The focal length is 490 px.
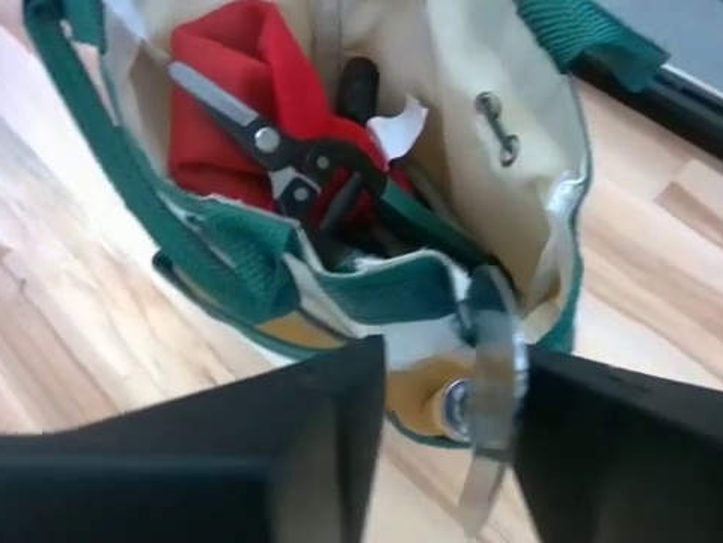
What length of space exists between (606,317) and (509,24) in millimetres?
158

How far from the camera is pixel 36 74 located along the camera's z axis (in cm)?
35.8

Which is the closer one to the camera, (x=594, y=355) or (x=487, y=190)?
(x=487, y=190)

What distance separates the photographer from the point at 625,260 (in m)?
0.251

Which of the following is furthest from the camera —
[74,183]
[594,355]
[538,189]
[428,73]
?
[74,183]

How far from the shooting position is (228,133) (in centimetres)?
17.2

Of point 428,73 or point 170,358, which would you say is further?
point 170,358

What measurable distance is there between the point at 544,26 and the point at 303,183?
0.094 meters

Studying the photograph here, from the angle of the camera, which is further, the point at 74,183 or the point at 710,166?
the point at 74,183

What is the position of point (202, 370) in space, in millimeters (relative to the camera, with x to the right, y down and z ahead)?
(-81, 51, 256)

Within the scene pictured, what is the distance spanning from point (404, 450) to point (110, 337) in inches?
6.57

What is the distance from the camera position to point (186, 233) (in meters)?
0.147

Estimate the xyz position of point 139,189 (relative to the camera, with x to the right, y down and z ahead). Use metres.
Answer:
(-0.068, -0.025, 0.155)

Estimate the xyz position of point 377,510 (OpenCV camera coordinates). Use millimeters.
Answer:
(7, 107, 218)

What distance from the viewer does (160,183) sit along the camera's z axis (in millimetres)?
143

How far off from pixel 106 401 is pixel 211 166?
0.151m

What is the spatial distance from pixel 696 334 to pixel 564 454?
0.687 feet

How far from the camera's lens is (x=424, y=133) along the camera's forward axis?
21.7 cm

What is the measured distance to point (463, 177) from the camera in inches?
7.70

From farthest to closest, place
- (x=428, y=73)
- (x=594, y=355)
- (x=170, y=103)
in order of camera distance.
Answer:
(x=594, y=355) → (x=428, y=73) → (x=170, y=103)

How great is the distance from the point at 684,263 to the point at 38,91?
1.393ft

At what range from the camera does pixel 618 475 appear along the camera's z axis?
59 millimetres

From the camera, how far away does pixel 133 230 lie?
11.63 inches
